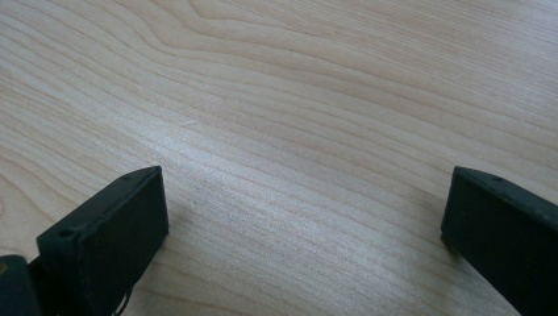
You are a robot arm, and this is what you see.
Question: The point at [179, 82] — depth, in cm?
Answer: Roughly 12.6cm.

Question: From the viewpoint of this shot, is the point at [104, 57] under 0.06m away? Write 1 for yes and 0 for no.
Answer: 0

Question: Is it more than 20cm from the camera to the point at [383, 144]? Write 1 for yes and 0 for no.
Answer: 0

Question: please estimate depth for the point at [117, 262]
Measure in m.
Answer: Somewhere near 0.063m.

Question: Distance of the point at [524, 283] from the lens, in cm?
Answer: Around 6.0cm.

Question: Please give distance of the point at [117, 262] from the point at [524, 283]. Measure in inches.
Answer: It's about 3.5in.

